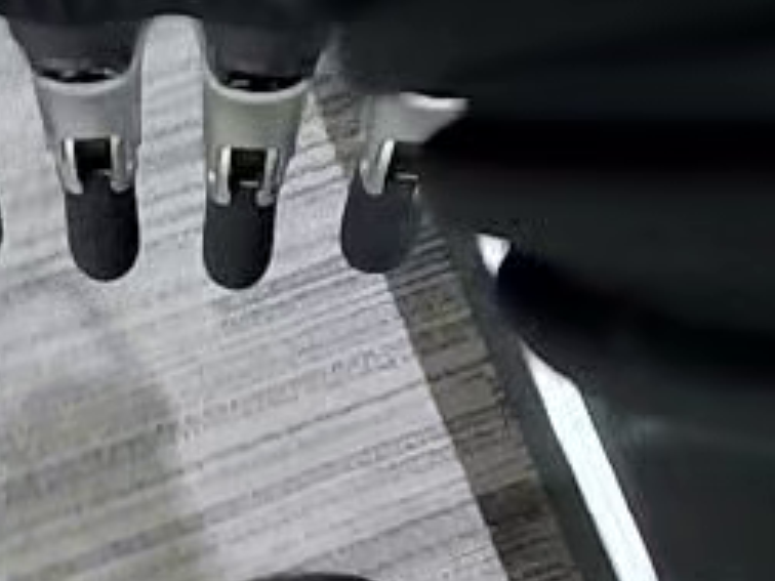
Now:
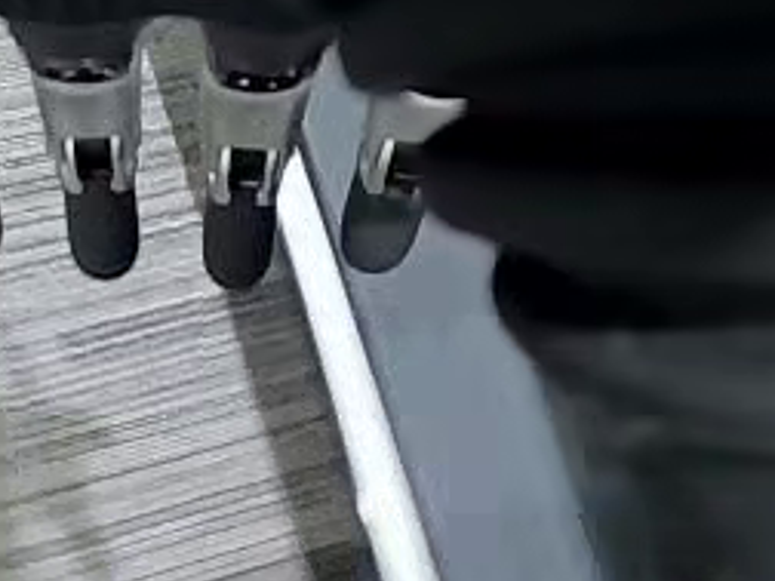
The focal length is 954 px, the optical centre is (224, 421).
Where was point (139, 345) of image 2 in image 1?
[289, 306]
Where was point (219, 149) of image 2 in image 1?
on the gripper
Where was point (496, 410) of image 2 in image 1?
hidden
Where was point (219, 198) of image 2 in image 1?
on the gripper
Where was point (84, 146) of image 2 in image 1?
on the gripper
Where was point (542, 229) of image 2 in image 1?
on the gripper
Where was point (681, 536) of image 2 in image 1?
on the gripper
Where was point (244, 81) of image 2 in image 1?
on the gripper
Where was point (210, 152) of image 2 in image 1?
on the gripper
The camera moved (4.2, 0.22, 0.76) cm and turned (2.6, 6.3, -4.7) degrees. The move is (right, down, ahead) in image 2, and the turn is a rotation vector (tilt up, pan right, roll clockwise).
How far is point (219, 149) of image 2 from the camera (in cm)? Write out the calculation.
In image 1: it moves with the camera, so can't triangulate
Depth by eye ≈ 15.8 cm
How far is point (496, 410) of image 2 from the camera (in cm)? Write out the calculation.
In image 1: hidden, so can't triangulate
Depth by eye ≈ 51.8 cm
